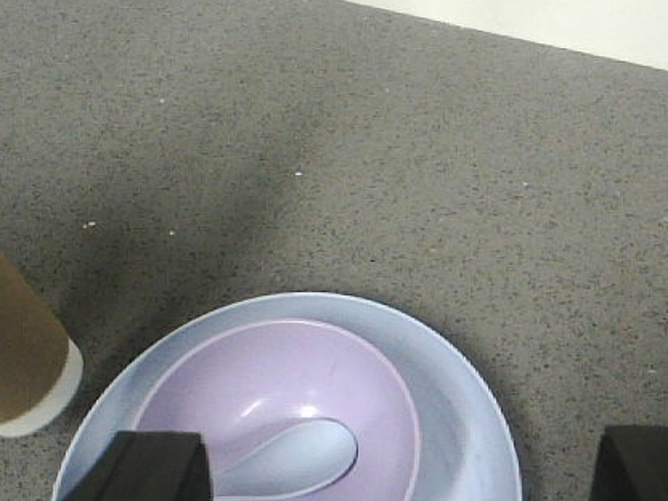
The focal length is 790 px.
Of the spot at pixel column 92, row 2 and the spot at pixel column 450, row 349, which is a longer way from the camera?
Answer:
The spot at pixel column 92, row 2.
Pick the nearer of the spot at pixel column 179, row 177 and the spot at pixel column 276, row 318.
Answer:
The spot at pixel column 276, row 318.
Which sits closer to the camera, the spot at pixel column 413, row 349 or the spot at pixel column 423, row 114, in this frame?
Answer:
The spot at pixel column 413, row 349.
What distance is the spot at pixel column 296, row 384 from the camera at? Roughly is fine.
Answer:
0.42 metres.
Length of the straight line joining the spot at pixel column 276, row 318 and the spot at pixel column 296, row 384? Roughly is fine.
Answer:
0.04 metres.
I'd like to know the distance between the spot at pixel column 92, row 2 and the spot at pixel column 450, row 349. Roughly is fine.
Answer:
0.45 metres.
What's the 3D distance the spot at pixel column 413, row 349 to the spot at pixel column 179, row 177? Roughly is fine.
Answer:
0.22 metres.
